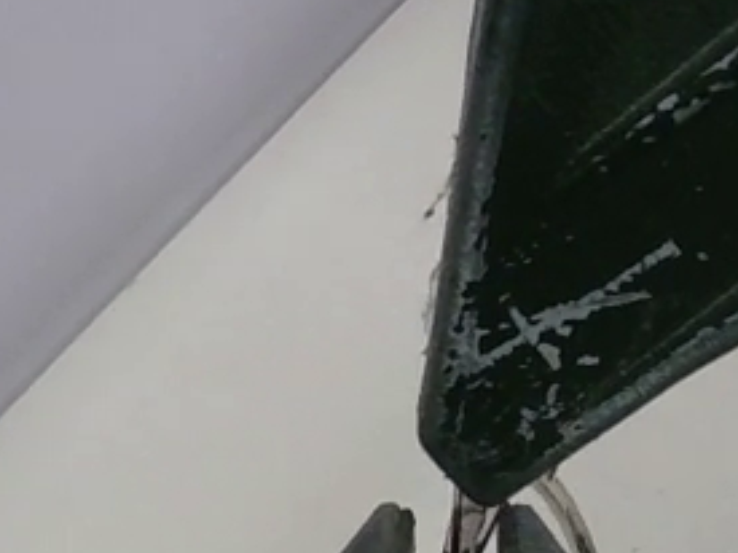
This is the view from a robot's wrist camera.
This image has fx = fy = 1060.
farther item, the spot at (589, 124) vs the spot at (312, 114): spot at (312, 114)
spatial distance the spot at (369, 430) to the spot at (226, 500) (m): 0.084
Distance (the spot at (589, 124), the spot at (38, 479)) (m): 0.592
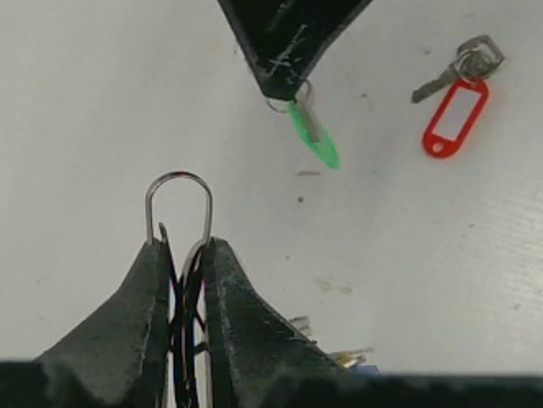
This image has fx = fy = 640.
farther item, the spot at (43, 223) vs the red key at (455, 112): spot at (43, 223)
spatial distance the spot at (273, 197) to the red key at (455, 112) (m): 0.115
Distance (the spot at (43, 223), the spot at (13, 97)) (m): 0.118
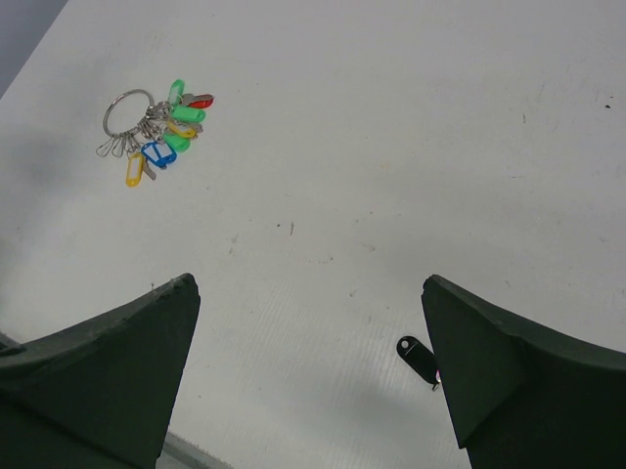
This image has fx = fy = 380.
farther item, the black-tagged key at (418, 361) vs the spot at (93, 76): spot at (93, 76)
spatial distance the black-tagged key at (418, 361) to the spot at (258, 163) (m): 0.279
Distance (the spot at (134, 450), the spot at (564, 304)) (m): 0.338
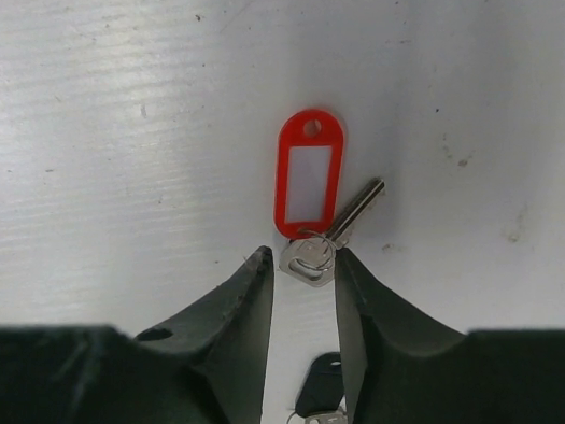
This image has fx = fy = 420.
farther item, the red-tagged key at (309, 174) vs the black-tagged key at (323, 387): black-tagged key
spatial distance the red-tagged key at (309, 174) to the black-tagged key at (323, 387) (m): 0.114
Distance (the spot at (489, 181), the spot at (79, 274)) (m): 0.161
